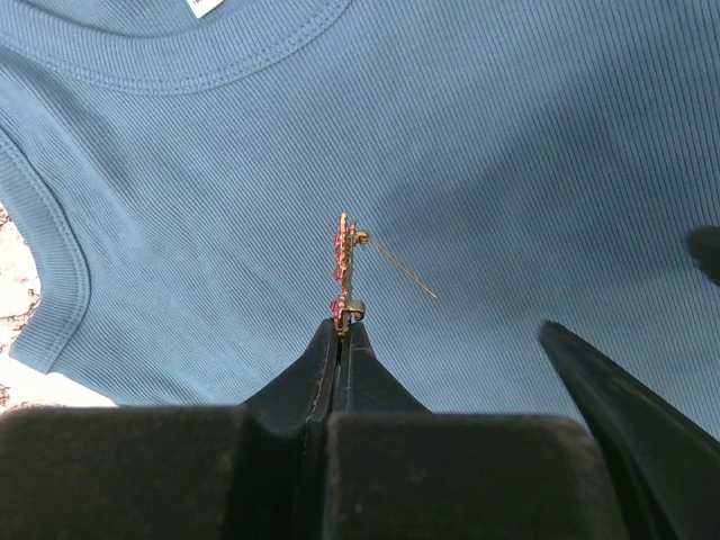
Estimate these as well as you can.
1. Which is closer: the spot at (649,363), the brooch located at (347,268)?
The brooch located at (347,268) is closer to the camera.
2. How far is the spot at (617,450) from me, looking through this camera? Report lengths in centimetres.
The depth is 8.6 cm.
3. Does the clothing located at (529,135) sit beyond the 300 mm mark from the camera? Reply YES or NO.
NO
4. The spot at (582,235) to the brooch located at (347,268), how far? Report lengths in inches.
Around 3.5 in, point to point.
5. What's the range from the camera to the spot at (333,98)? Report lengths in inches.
It's 6.0 in away.
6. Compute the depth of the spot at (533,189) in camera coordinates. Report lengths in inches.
It's 6.1 in away.
